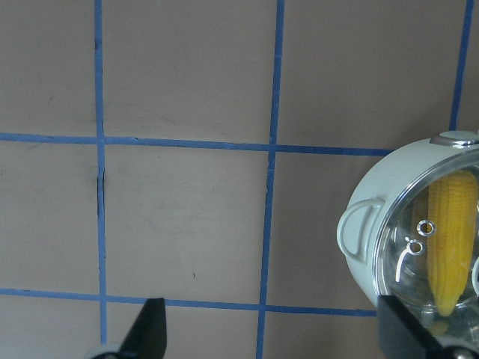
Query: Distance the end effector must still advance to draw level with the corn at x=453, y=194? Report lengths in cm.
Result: Close to 22.6 cm.
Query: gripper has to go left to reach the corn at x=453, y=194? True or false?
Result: False
